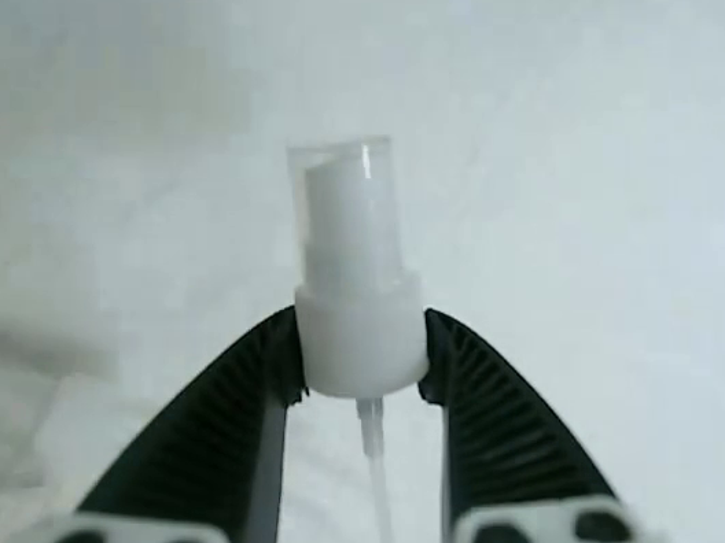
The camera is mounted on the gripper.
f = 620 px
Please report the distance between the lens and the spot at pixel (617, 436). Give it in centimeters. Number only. 27.6
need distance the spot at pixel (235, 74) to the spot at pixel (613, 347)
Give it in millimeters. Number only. 195
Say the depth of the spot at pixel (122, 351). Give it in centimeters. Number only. 20.4
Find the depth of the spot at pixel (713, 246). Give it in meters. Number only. 0.291
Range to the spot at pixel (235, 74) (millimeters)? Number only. 211
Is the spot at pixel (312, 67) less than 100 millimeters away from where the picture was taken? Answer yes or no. no
